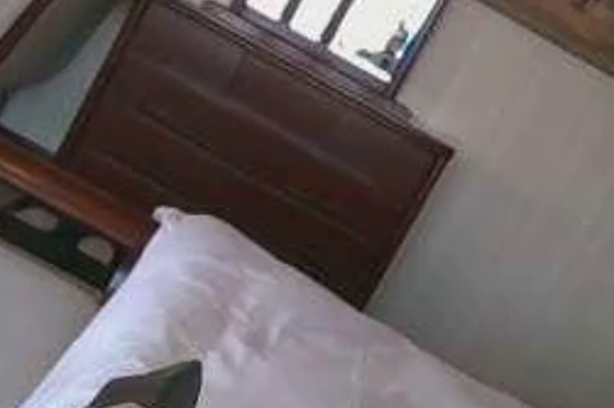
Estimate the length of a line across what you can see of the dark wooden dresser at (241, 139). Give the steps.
Physical size ≈ 114.2 cm
Edges: (104, 68), (410, 227)
Apparent size = √((410 − 104)² + (227 − 68)²) = 345 px
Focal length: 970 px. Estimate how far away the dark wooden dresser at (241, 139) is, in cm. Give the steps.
Distance from the camera = focal length × physical size / apparent size = 970 × 114.2 / 345 = 321.1 cm
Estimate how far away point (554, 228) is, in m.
3.780
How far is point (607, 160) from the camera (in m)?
3.750
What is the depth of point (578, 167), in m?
3.751
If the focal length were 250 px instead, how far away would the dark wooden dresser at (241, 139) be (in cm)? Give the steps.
Distance from the camera = focal length × physical size / apparent size = 250 × 114.2 / 345 = 82.8 cm
